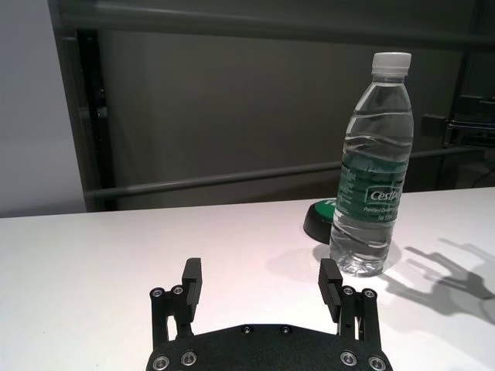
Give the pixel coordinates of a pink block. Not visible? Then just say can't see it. can't see it
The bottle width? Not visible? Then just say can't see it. 0.058 meters, roughly.
